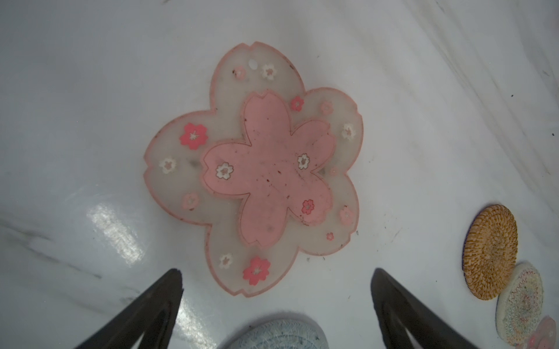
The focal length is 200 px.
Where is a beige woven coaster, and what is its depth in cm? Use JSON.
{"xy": [492, 239], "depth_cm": 23.3}
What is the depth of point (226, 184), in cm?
12.9
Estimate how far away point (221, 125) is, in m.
0.126
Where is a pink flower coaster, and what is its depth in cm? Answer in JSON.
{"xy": [249, 163], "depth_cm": 13.3}
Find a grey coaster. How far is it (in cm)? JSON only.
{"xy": [278, 333], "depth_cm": 14.3}
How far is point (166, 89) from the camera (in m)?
0.115
